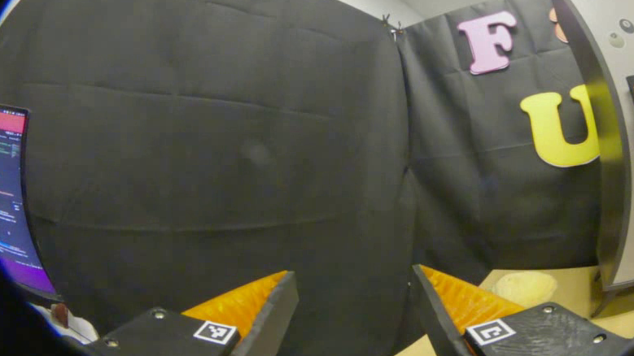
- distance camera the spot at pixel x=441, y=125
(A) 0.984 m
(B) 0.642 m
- (A)
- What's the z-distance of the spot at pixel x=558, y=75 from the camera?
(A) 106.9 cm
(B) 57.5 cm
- (B)
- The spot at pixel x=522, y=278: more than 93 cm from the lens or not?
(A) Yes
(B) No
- (B)
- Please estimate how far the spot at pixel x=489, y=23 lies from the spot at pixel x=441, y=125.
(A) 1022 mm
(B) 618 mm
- (B)
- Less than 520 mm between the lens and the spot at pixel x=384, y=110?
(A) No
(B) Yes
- (A)
